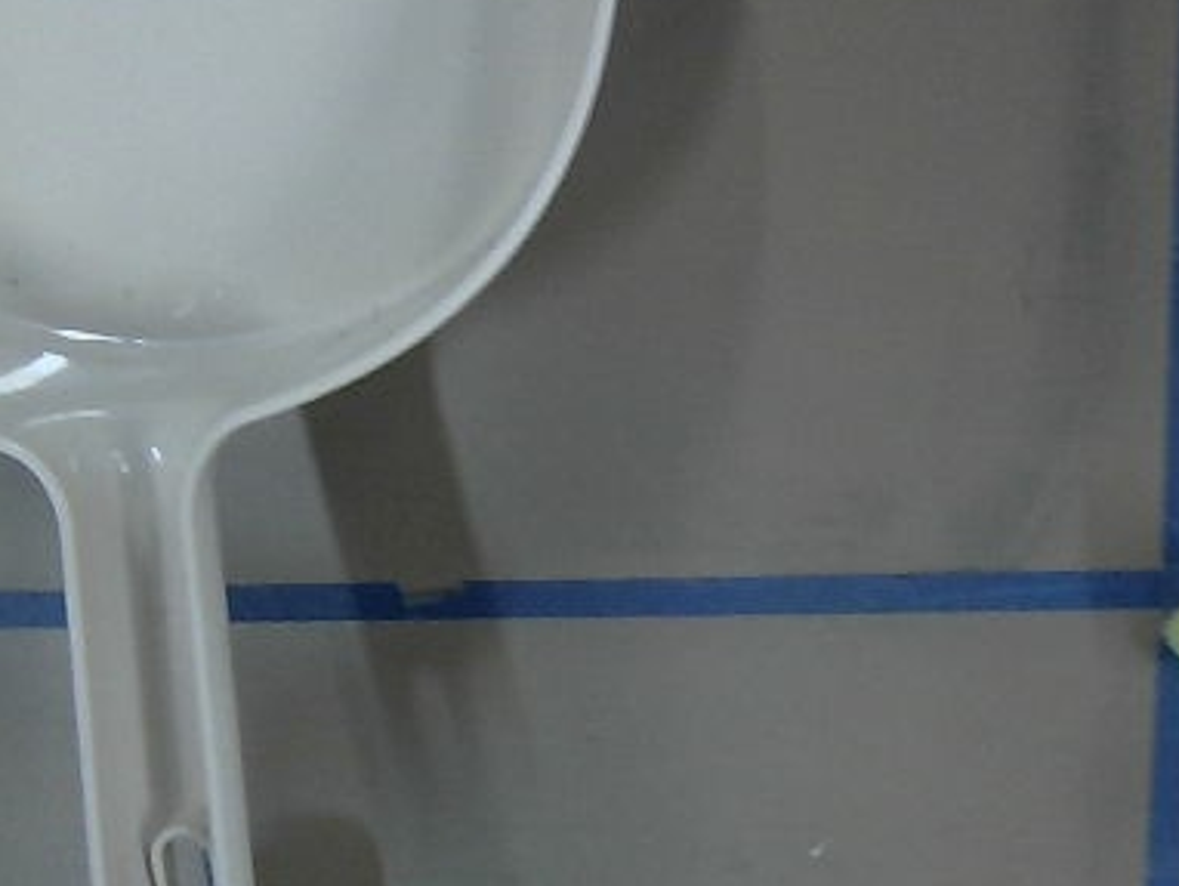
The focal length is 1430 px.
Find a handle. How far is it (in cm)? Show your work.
Location: (131, 486)
Opposite edges: (81, 749), (234, 730)
Apparent size = √((234 - 81)² + (749 - 730)²) = 154 px
True size ≈ 3.0 cm
Distance from the camera = focal length · true size / apparent size = 1430 · 3.0 / 154 = 27.9 cm
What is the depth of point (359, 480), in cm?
35.4
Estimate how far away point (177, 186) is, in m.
0.33
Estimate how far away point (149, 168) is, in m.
0.33
